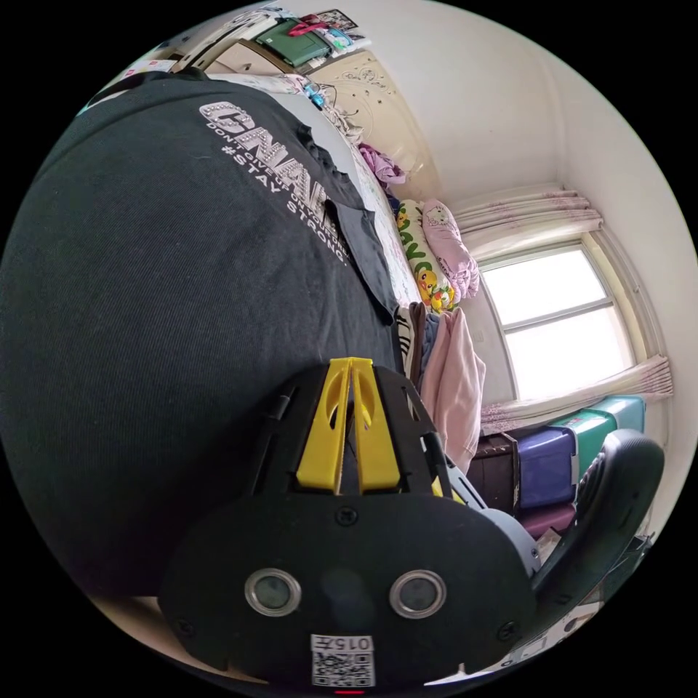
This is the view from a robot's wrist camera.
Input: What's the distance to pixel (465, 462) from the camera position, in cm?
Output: ~48.8 cm
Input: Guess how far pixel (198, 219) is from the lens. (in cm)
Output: ~9.6 cm
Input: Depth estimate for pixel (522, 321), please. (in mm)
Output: ~1620 mm
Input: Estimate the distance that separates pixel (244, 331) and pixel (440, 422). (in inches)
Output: ~16.4 in
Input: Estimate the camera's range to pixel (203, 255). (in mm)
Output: ~100 mm
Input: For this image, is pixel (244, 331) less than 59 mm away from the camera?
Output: No
